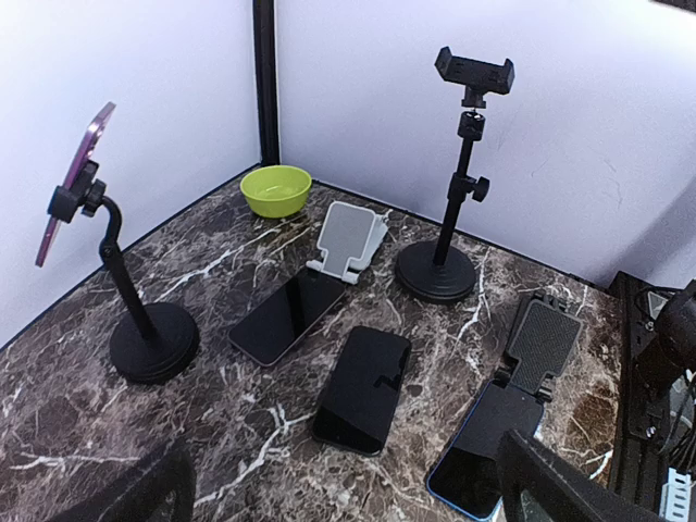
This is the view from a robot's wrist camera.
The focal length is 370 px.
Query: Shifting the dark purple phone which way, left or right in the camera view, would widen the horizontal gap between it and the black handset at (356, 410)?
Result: Left.
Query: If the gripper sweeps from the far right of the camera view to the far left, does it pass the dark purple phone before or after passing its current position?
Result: After.
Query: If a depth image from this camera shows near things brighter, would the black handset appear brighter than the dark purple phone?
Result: No.
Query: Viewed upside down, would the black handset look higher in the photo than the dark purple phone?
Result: Yes.
